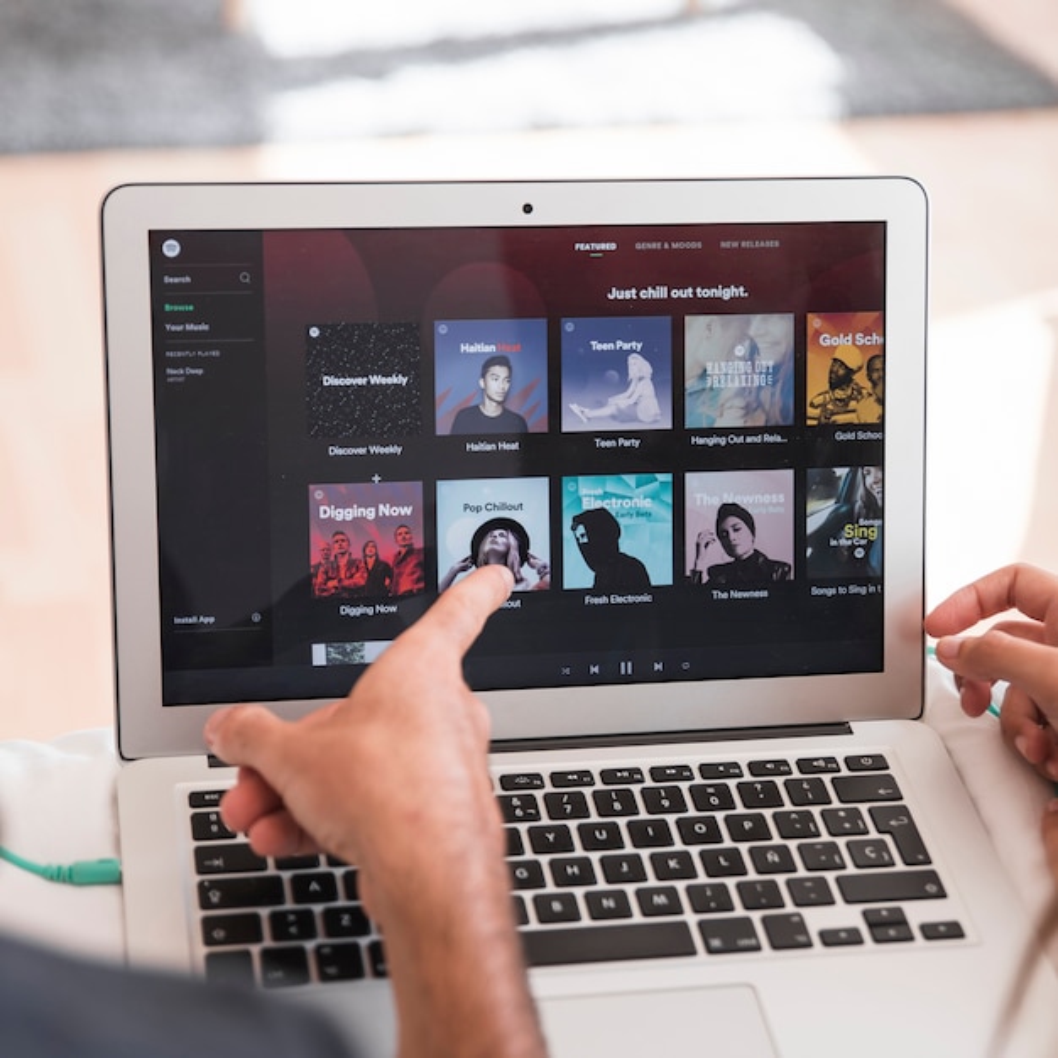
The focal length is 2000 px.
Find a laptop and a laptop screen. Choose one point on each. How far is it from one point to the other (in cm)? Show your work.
Laptop: pixel (617, 624), depth ≈ 79.5 cm
Laptop screen: pixel (521, 450), depth ≈ 78.3 cm
Difference across the image ≈ 7.9 cm
Depth difference = 79.5 - 78.3 = 1.2 cm
Distance = √(difference across the image² + depth difference²) = √(7.9² + 1.2²) = 8.0 cm
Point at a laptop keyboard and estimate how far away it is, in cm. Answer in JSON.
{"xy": [614, 869], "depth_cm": 71.6}
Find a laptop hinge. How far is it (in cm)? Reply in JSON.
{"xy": [666, 736], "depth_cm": 79.7}
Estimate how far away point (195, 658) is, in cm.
77.2
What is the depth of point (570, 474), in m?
0.788
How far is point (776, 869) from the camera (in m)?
0.719
